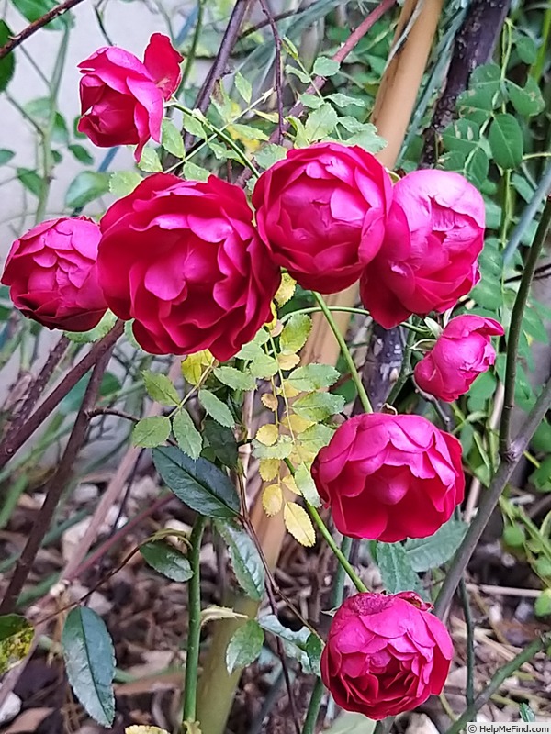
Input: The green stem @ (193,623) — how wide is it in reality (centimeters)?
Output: Approximately 0.5cm.
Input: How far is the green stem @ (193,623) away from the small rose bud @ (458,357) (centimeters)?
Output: ~17.6cm
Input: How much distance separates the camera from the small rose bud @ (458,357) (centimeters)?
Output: Maybe 40.4cm.
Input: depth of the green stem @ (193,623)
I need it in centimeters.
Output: About 48.3cm from the camera.
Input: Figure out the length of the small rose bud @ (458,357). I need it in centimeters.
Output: It's about 3.7cm long.
